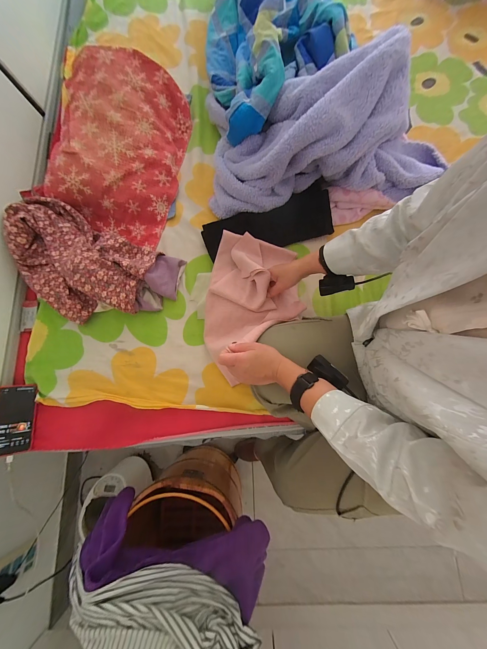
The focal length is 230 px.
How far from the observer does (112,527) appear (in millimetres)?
552

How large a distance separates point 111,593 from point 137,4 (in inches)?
68.25

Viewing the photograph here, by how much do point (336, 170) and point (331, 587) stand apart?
1.468 metres

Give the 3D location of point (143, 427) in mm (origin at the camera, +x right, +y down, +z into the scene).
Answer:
(-244, 251, 572)

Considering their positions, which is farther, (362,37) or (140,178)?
(362,37)

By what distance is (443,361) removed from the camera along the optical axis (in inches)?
8.80

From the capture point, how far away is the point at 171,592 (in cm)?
48.0

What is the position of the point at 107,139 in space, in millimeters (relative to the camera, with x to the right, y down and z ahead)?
(-372, -509, 644)

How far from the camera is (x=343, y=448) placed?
302mm

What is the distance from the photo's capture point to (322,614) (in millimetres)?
852

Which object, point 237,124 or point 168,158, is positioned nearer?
point 237,124

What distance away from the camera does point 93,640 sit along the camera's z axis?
1.467 feet

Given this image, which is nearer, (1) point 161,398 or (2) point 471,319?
(2) point 471,319

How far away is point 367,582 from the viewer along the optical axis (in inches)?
37.34

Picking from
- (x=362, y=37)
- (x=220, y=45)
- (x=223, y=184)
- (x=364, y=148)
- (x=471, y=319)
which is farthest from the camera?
(x=362, y=37)

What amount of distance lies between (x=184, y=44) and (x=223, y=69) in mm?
244

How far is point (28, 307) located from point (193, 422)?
53.7cm

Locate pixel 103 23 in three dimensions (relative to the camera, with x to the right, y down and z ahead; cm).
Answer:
(-50.5, -108.1, 84.3)

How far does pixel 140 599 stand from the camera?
0.468m

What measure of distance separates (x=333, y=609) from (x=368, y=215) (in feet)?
4.527

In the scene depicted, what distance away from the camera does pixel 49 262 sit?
0.591 metres

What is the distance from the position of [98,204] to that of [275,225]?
0.499 meters

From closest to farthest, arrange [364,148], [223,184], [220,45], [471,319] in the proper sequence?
[471,319] → [364,148] → [223,184] → [220,45]
